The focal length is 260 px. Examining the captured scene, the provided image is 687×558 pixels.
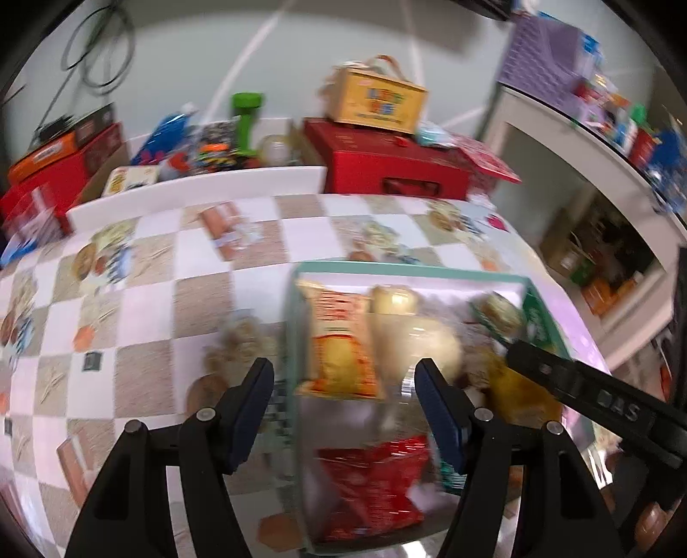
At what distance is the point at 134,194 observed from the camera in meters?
0.255

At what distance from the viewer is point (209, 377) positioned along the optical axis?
181 millimetres

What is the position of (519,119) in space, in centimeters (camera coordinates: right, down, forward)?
(50.6, -50.4, 49.8)

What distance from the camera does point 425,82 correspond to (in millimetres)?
516

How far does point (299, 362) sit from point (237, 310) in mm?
84

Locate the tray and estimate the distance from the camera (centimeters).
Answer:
[408,268], 25.8 centimeters

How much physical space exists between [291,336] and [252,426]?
4.39 inches

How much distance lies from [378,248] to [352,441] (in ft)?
0.709

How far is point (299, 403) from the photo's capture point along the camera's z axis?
0.583 feet

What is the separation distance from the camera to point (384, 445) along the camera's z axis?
135 mm

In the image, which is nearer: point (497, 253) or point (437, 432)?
point (437, 432)

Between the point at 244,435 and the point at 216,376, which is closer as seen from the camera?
the point at 244,435

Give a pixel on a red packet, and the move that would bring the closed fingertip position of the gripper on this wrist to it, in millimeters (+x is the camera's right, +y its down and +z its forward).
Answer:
(369,477), offset (15, 61, -15)

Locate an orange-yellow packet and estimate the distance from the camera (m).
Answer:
[339,339], 0.182 m

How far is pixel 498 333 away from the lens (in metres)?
0.225

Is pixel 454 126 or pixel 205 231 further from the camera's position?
pixel 454 126

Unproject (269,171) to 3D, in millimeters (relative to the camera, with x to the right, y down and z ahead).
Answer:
(-99, -169, 323)

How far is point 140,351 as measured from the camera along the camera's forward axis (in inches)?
6.92

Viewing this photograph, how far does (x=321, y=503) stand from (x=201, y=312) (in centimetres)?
18.5

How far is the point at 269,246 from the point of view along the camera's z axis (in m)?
0.275
